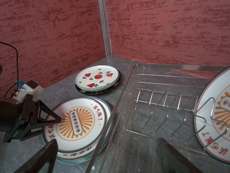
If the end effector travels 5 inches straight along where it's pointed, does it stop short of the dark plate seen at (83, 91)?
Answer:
Yes
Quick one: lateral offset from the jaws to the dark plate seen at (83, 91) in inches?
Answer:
3.5 inches left
